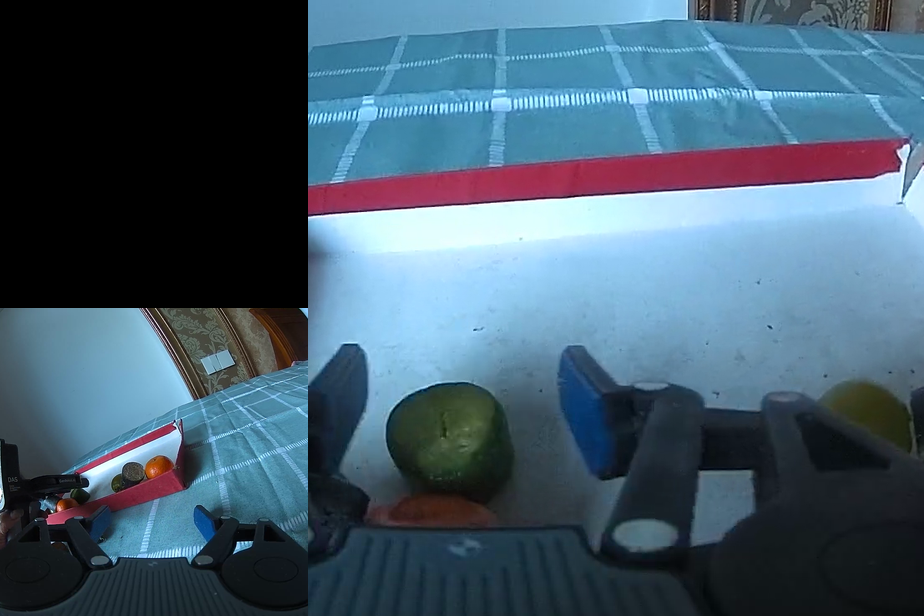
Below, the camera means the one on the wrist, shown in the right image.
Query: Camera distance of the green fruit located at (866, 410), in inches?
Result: approximately 6.7 inches
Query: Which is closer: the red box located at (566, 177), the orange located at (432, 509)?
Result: the orange
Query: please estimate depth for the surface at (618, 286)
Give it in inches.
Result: approximately 9.8 inches
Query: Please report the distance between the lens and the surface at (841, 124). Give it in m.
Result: approximately 0.388 meters
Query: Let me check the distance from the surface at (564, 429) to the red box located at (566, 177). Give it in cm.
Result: approximately 11.4 centimeters
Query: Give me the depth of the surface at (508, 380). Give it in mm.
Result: approximately 211 millimeters
